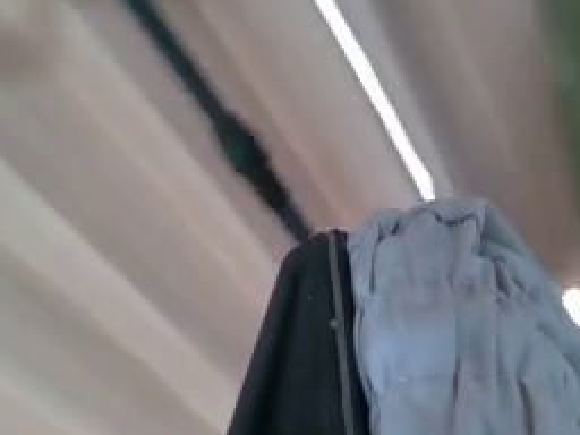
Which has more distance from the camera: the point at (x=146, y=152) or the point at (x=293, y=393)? It's the point at (x=146, y=152).
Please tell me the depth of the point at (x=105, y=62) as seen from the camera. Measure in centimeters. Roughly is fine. It's roughly 78 cm from the lens.
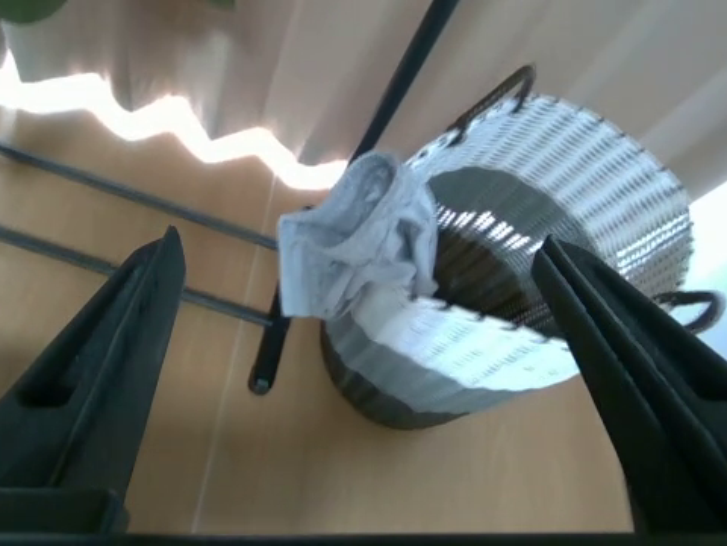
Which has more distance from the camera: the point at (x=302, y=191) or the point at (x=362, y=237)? It's the point at (x=302, y=191).
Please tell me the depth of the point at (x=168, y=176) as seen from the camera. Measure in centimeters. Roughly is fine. It's roughly 87 cm from the lens.
